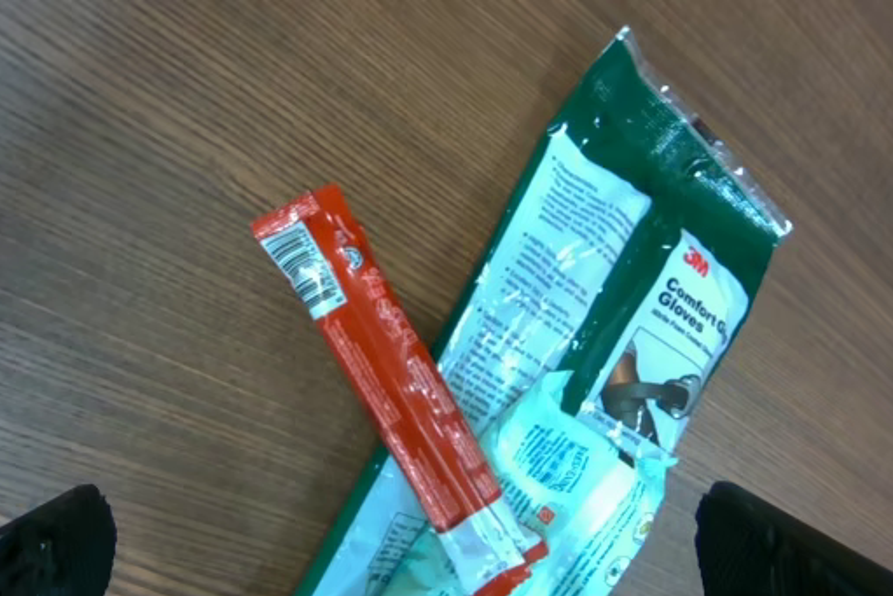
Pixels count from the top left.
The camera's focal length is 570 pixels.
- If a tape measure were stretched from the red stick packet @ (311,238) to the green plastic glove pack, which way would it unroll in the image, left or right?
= right
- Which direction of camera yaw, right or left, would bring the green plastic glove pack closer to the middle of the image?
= right
